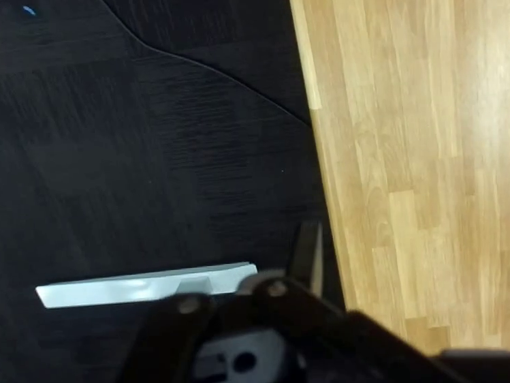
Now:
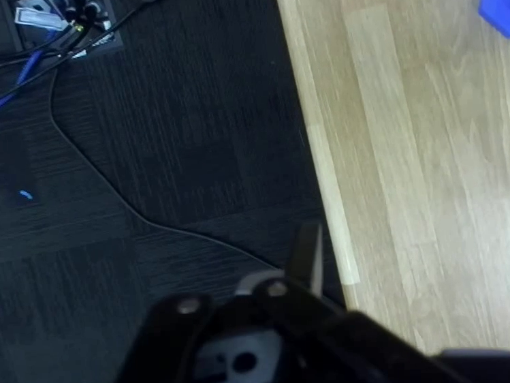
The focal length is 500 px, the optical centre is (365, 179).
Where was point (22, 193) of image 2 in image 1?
[25, 8]
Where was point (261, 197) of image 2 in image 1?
[250, 30]
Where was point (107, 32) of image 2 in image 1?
out of view
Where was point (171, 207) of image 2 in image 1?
[166, 33]
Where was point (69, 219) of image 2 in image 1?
[71, 37]
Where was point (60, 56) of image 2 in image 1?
out of view
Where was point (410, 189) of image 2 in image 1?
[359, 48]
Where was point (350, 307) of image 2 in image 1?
[315, 124]
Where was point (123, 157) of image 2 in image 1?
out of view
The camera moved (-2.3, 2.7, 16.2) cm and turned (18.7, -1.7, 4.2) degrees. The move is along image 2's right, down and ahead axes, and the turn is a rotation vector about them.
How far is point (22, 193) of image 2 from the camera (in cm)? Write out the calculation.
Match in image 1: (25, 8)
Lens distortion: small
Without the rotation = (25, 8) rotated by (-18.7, 1.7, -4.2) degrees = (56, 202)
Parallax in x = 56 - 22 = 34 px
Pixels from centre = 56 - 365 = -309 px
Depth = (focal length * move right - pixels from centre * move ahead) / parallax = (500 * (-2.3) - (-309) * 16.2) / 34 = (-1150 - (-5005.8)) / 34 = 3855.8 / 34 = 113.4 cm
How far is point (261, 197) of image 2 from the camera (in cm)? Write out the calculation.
Match in image 1: (250, 30)
Lens distortion: small
Without the rotation = (250, 30) rotated by (-18.7, 1.7, -4.2) degrees = (265, 205)
Parallax in y = 205 - 197 = 8 px, too small to triangulate
Estimated depth ~ 113.4 cm
